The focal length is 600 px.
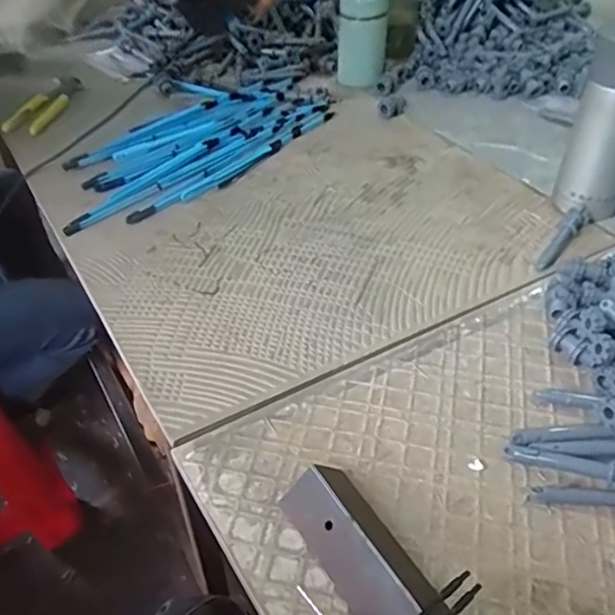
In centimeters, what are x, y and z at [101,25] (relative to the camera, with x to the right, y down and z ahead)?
(-32.8, -44.5, 97.9)

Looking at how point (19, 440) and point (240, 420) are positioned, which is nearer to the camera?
point (240, 420)

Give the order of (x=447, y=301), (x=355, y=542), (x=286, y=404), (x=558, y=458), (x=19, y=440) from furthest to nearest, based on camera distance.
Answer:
1. (x=19, y=440)
2. (x=447, y=301)
3. (x=286, y=404)
4. (x=558, y=458)
5. (x=355, y=542)

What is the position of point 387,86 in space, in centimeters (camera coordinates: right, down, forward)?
(10.5, -29.5, 84.8)

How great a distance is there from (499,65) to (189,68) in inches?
17.01

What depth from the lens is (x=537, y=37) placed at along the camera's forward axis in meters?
0.901

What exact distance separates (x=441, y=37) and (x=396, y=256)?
1.547 feet

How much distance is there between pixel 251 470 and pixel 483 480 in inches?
6.13

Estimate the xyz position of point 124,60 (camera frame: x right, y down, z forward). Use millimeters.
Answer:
(-283, -378, 947)

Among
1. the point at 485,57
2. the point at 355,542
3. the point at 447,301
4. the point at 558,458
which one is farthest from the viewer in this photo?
the point at 485,57

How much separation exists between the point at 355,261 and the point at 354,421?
7.52 inches

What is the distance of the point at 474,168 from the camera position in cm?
71.4

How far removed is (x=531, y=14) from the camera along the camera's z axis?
3.138 ft

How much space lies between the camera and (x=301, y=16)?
0.955 metres

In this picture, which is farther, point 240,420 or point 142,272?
point 142,272

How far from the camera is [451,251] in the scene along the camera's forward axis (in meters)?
0.597

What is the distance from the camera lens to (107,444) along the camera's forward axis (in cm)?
129.7

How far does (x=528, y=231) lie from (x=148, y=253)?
374mm

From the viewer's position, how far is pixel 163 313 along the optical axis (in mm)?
523

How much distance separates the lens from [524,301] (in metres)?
0.543

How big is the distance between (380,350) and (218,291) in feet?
0.514

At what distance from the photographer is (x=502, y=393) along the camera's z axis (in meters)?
0.464

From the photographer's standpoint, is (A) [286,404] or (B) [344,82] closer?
(A) [286,404]
